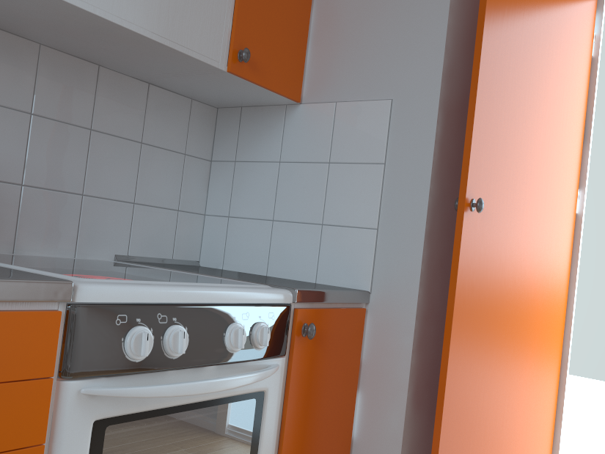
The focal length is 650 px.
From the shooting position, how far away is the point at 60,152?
5.75 feet

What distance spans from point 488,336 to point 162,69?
1.18 m

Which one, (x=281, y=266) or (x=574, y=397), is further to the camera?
(x=574, y=397)

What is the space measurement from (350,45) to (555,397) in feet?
4.67

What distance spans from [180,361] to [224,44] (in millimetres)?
912

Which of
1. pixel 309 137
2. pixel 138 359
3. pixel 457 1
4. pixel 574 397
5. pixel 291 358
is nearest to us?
pixel 138 359

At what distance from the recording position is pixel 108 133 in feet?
6.16

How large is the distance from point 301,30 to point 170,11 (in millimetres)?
534

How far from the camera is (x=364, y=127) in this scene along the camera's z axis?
190 centimetres

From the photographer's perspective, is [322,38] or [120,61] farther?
[322,38]

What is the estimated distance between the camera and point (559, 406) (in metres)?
2.36

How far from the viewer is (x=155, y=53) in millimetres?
1653

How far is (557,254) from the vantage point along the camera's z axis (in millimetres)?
2247

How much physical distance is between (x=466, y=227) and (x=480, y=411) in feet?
1.78

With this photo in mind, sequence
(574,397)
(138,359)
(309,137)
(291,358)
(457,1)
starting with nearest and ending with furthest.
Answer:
(138,359) → (291,358) → (457,1) → (309,137) → (574,397)

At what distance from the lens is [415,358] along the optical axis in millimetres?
1771

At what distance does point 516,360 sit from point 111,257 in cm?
128

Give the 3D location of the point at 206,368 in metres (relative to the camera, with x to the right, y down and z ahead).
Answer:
(-0.19, 0.28, 1.30)

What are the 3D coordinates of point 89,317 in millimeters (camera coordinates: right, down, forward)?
(-349, 148, 1059)

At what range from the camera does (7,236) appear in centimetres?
164

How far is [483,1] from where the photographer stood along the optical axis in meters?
1.72

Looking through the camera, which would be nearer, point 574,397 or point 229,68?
point 229,68

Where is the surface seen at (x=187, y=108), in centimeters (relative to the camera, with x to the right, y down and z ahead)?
(-38, -39, 213)
